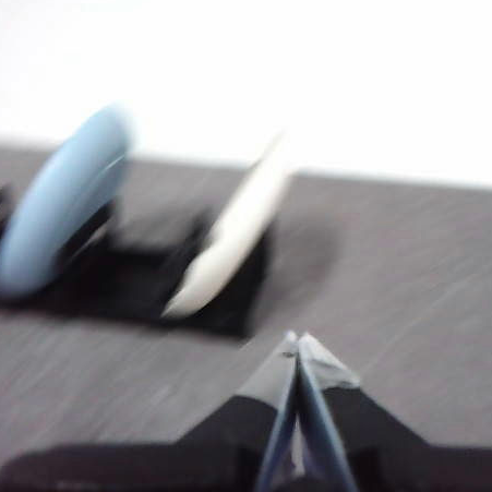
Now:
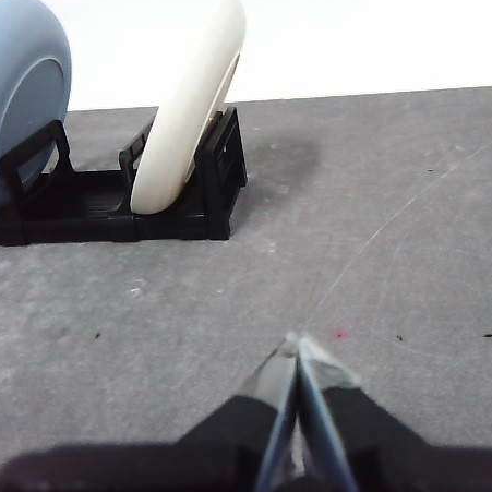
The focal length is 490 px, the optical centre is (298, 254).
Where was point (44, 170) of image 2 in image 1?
[89, 241]
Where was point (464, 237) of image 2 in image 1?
[461, 370]
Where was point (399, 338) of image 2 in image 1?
hidden
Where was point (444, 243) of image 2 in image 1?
[443, 375]
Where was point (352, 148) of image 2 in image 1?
[370, 246]
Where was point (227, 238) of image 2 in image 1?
[251, 336]
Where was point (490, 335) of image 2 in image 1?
hidden
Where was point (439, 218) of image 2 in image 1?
[441, 344]
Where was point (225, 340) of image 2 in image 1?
hidden
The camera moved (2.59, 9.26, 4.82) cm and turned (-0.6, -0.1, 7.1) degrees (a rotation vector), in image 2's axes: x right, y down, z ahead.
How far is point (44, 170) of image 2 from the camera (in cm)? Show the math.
Match in image 1: (89, 241)
Lens distortion: small
With the camera's turn undone = (89, 241) rotated by (0.6, 0.1, -7.1) degrees = (90, 262)
Disparity in y = 262 − 170 = 92 px
Pixels from centre = 262 − 254 = 8 px
Depth = (focal length × move down − pixels from centre × move ahead) / disparity = (490 × 9.26 − 8 × 4.82) / 92 = (4537.4 − 38.56) / 92 = 4498.84 / 92 = 48.9 cm
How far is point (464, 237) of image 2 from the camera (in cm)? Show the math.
Match in image 1: (461, 370)
Lens distortion: small
With the camera's turn undone = (461, 370) rotated by (0.6, 0.1, -7.1) degrees = (474, 344)
Disparity in y = 344 − 237 = 107 px
Pixels from centre = 344 − 254 = 90 px
Depth = (focal length × move down − pixels from centre × move ahead) / disparity = (490 × 9.26 − 90 × 4.82) / 107 = (4537.4 − 433.8) / 107 = 4103.6 / 107 = 38.4 cm
